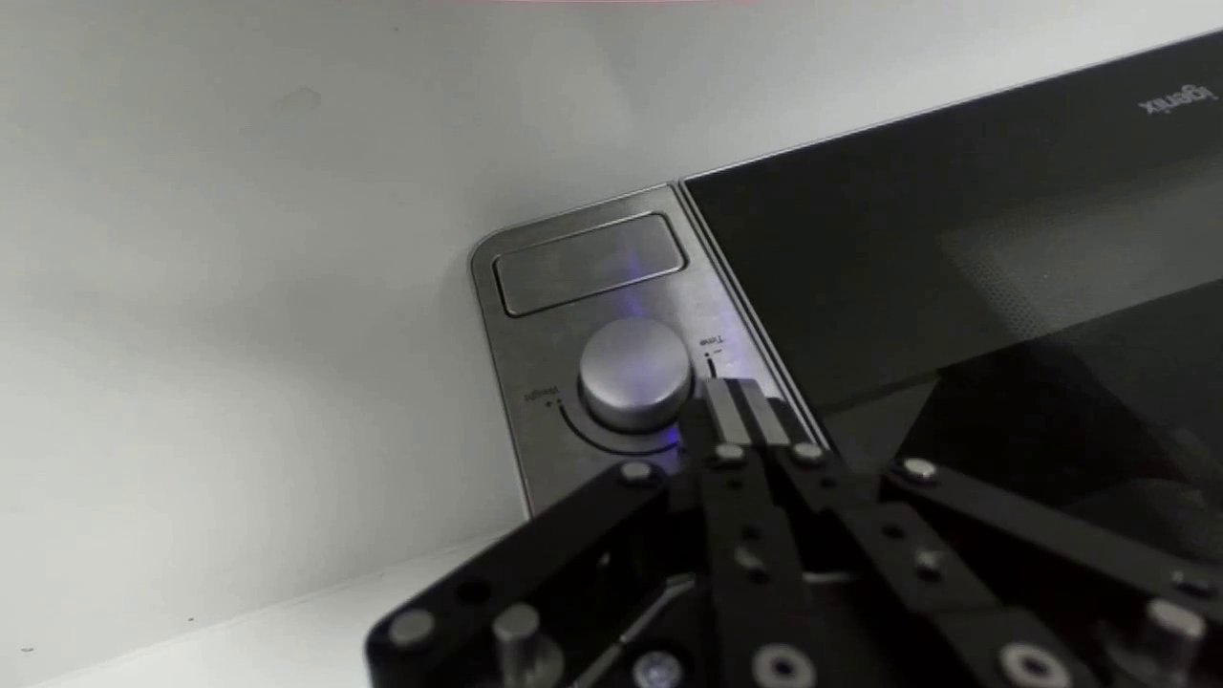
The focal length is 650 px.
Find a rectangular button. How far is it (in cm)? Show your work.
Position in the image: (590, 266)
Endpoints: (500, 288), (675, 238)
Span in the image = sqrt((675 - 500)^2 + (288 - 238)^2) = 182 px
Real span ≈ 5.9 cm
Distance = focal length * real span / span in the image = 650 * 5.9 / 182 = 21.1 cm
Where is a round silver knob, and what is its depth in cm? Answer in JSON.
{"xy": [635, 373], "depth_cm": 17.4}
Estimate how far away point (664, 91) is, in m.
0.212
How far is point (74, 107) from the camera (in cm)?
16.5
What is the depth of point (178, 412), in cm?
26.6
